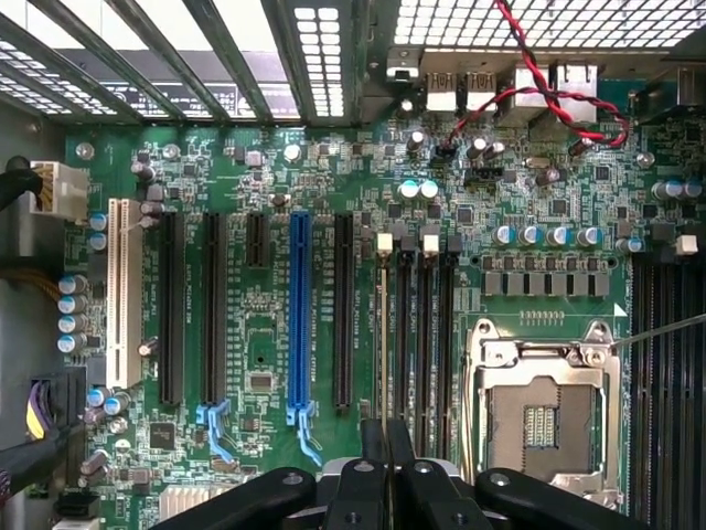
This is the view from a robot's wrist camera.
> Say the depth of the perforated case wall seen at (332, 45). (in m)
0.133
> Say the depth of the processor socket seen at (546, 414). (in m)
0.208
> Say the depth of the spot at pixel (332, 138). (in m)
0.210
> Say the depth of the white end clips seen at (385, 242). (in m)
0.191
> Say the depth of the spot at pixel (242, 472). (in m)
0.208
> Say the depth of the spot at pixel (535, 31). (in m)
0.160
